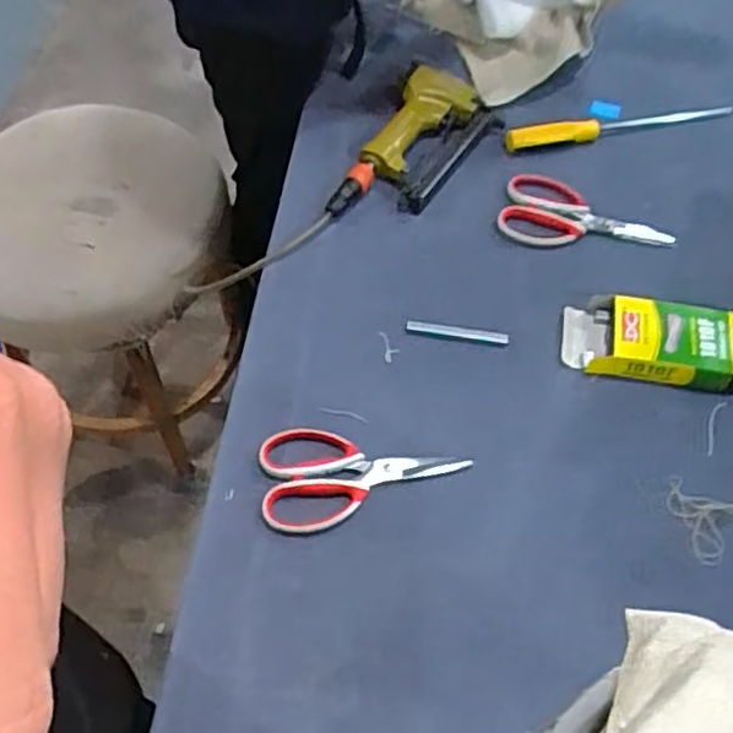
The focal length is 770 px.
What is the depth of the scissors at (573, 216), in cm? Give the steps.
Opposite edges: (506, 204), (673, 245)
True size parallel to the image plane: about 19.5 cm
Apparent size = sqrt((673 - 506)^2 + (245 - 204)^2) = 172 px
Distance from the camera = focal length * true size / apparent size = 770 * 19.5 / 172 = 87.3 cm
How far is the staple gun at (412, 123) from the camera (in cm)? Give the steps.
Opposite edges: (428, 64), (335, 215)
True size parallel to the image plane: about 21.3 cm
Apparent size = sqrt((428 - 335)^2 + (215 - 64)^2) = 177 px
Distance from the camera = focal length * true size / apparent size = 770 * 21.3 / 177 = 92.7 cm
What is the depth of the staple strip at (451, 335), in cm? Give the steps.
Opposite edges: (405, 326), (510, 341)
True size parallel to the image plane: about 11.0 cm
Apparent size = sqrt((510 - 405)^2 + (341 - 326)^2) = 106 px
Distance from the camera = focal length * true size / apparent size = 770 * 11.0 / 106 = 79.9 cm
